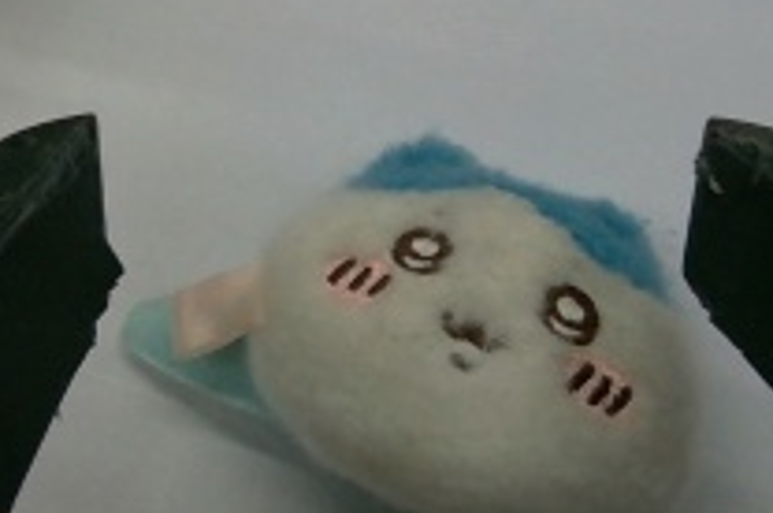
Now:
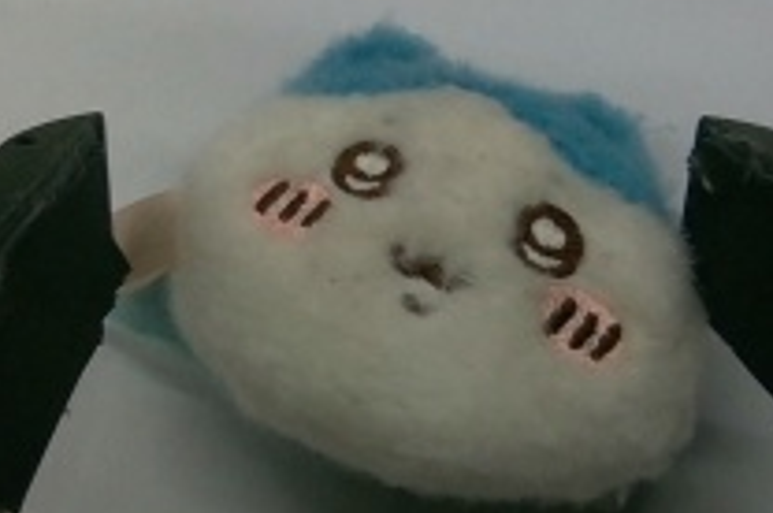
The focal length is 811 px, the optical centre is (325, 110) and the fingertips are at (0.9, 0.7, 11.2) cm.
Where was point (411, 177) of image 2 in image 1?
[457, 258]
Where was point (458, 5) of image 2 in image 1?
[494, 128]
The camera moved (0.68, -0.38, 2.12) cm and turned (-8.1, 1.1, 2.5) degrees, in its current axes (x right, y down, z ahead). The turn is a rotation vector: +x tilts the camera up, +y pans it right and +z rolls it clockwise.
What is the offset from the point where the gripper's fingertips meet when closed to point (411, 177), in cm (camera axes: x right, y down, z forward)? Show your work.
In image 1: (457, 258)
Lens distortion: small
Corrected for the turn = (457, 258) rotated by (8.1, -1.1, -2.5) degrees = (443, 136)
Shift in y = 136 - 177 = -41 px
Pixels from centre = 136 - 110 = 26 px
Depth = (focal length · move down - pixels from centre · move ahead) / shift = (811 · (-0.38) - 26 · 2.12) / (-41) = (-308.18 - 55.12) / (-41) = -363.3 / (-41) = 8.9 cm
Right of the camera = (x - centre x) · depth / focal length = (411 - 325) · 8.9 / 811 = 0.9 cm
Down from the camera = (y - centre y) · depth / focal length = (177 - 110) · 8.9 / 811 = 0.7 cm
From the fingertips = (right, down, depth) - fingertips = (0.9, 0.7, 8.9) - (0.9, 0.7, 11.2) = (0.0, 0.0, -2.3) cm
Is that point where the fingertips would close? yes
